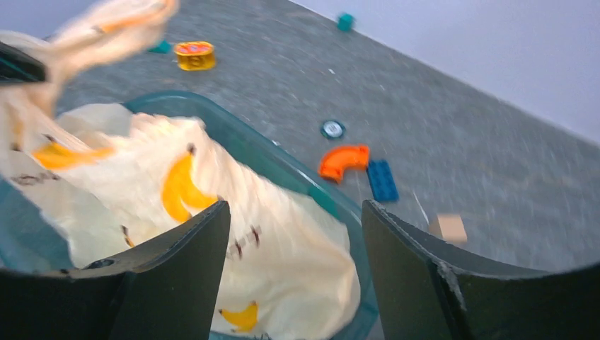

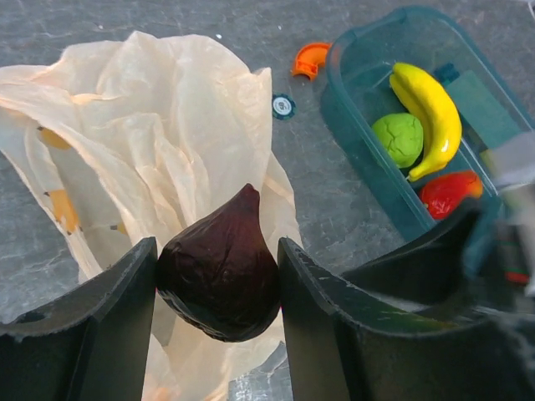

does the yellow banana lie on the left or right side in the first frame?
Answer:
left
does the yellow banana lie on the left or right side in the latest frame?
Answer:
right
